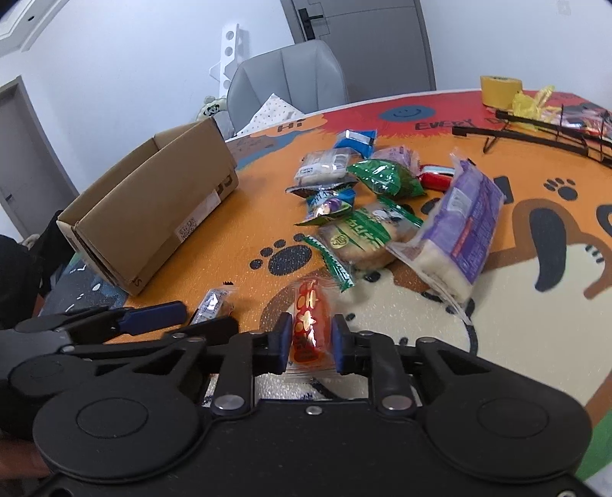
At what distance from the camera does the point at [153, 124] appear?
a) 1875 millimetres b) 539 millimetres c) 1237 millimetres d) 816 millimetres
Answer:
a
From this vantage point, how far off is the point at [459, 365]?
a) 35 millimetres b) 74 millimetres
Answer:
b
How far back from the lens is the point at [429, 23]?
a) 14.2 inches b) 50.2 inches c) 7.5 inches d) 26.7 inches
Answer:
b
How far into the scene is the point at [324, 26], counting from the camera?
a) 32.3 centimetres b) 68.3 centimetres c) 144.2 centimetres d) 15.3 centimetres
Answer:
c
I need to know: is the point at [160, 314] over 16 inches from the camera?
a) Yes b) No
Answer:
b
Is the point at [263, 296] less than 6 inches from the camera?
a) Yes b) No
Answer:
b
